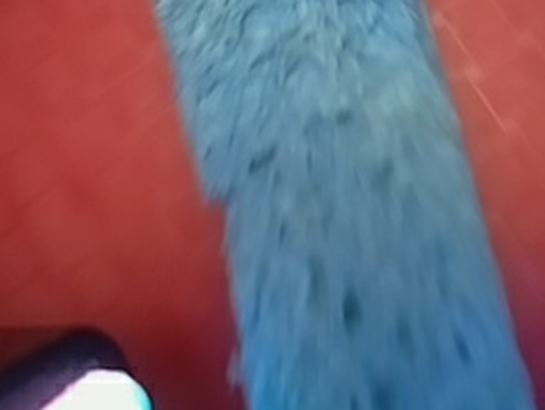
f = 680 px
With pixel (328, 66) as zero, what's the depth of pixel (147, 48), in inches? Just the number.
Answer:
0.9
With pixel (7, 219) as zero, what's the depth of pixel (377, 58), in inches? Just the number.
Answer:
-1.0
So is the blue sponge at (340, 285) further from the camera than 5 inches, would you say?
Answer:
No.
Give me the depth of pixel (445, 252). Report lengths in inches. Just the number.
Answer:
2.5
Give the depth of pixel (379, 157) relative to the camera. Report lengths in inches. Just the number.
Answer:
2.5
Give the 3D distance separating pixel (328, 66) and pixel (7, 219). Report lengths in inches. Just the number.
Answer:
1.9
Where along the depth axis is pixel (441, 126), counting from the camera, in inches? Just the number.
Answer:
2.5
